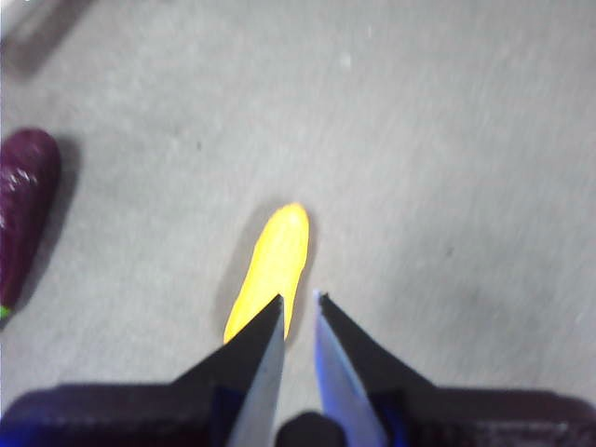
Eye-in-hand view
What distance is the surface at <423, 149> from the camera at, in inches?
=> Somewhere near 16.1 inches.
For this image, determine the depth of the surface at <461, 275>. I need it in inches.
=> 14.5 inches.
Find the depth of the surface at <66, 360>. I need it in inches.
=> I'd estimate 12.1 inches.
